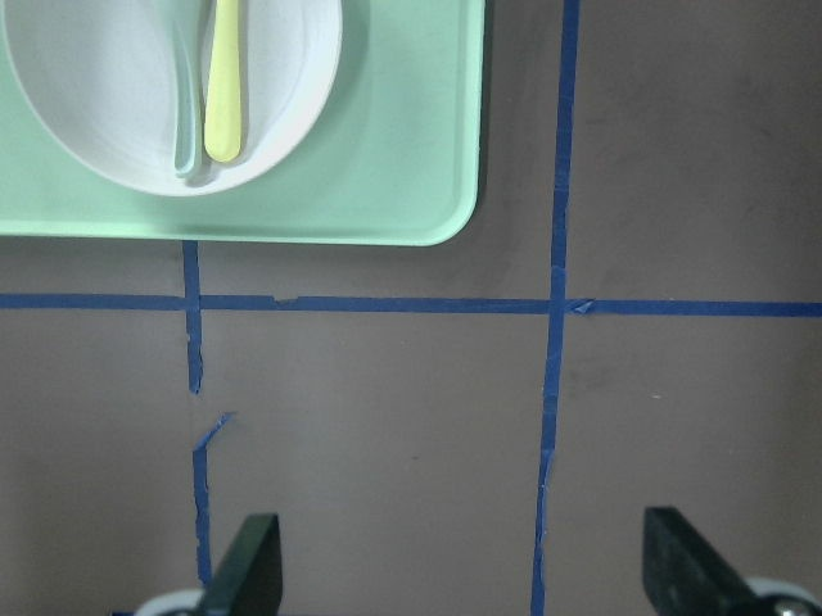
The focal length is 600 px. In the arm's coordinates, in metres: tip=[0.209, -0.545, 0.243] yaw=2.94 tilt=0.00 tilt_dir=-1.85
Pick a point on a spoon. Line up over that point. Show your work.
Spoon: pixel (189, 161)
Spot straight below the gripper: (434, 357)
Gap right in the image: about -0.153 m
Gap up in the image: about 0.133 m
Image right, in the arm's axes = (cos(yaw), sin(yaw)) = (cos(2.94), sin(2.94)) = (-0.980, 0.200)
Image up, in the arm's axes = (-sin(yaw), cos(yaw)) = (-0.200, -0.980)
Move = gap right * image right + gap up * image up = -0.153 * (-0.980, 0.200) + 0.133 * (-0.200, -0.980) = (0.123, -0.161) m
Target = tip + move = (0.209, -0.545) + (0.123, -0.161) = (0.332, -0.706) m
Length of the move = sqrt(0.123^2 + (-0.161)^2) = 0.203 m
Already lined up (within 0.02 m)? 0.203 >= 0.02, so no
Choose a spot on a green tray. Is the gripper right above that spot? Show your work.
Green tray: pixel (383, 172)
Spot straight below the gripper: (434, 357)
Gap right in the image: about -0.031 m
Gap up in the image: about 0.124 m
Image right, in the arm's axes = (cos(yaw), sin(yaw)) = (cos(2.94), sin(2.94)) = (-0.980, 0.200)
Image up, in the arm's axes = (-sin(yaw), cos(yaw)) = (-0.200, -0.980)
Move = gap right * image right + gap up * image up = -0.031 * (-0.980, 0.200) + 0.124 * (-0.200, -0.980) = (0.006, -0.128) m
Target = tip + move = (0.209, -0.545) + (0.006, -0.128) = (0.215, -0.673) m
Length of the move = sqrt(0.006^2 + (-0.128)^2) = 0.128 m
Lined up (within 0.02 m)? 0.128 >= 0.02, so no
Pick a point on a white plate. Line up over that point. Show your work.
White plate: pixel (90, 58)
Spot straight below the gripper: (434, 357)
Gap right in the image: about -0.209 m
Gap up in the image: about 0.196 m
Image right, in the arm's axes = (cos(yaw), sin(yaw)) = (cos(2.94), sin(2.94)) = (-0.980, 0.200)
Image up, in the arm's axes = (-sin(yaw), cos(yaw)) = (-0.200, -0.980)
Move = gap right * image right + gap up * image up = -0.209 * (-0.980, 0.200) + 0.196 * (-0.200, -0.980) = (0.166, -0.234) m
Target = tip + move = (0.209, -0.545) + (0.166, -0.234) = (0.375, -0.779) m
Length of the move = sqrt(0.166^2 + (-0.234)^2) = 0.287 m
Already lined up (within 0.02 m)? 0.287 >= 0.02, so no
